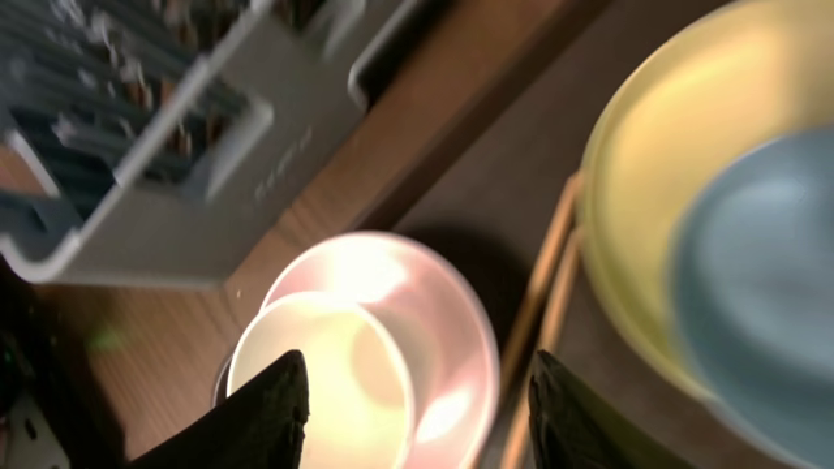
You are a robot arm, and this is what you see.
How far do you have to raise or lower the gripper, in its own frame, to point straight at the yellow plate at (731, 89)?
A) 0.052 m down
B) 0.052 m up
B)

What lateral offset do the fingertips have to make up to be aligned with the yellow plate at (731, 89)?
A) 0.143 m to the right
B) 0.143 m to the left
A)

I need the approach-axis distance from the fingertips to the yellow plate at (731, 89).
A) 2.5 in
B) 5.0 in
B)

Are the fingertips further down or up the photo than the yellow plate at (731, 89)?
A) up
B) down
B)

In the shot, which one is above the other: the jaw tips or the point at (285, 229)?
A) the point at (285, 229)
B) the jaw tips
A)

